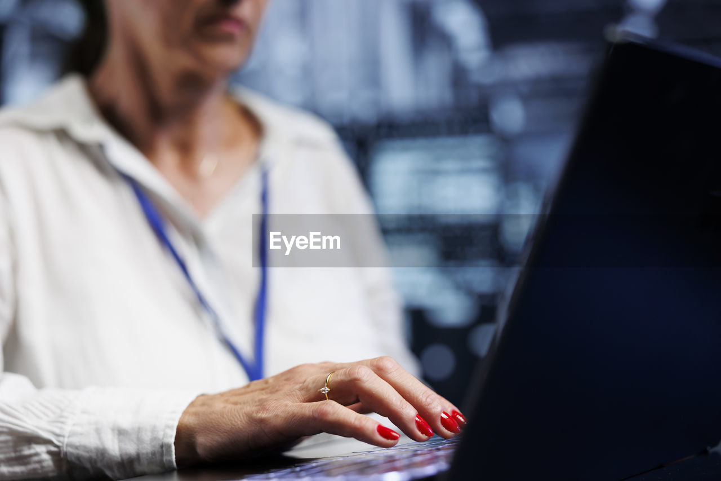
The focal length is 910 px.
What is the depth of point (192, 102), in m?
0.816
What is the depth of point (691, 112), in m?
0.393
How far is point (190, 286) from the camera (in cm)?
72.7
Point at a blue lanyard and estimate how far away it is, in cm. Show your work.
Pixel: (211, 312)
Edges: (123, 173), (262, 377)
Apparent size = √((262 - 123)² + (377 - 173)²) = 247 px
Physical size ≈ 20.0 cm
Distance = focal length × physical size / apparent size = 910 × 20.0 / 247 = 73.7 cm
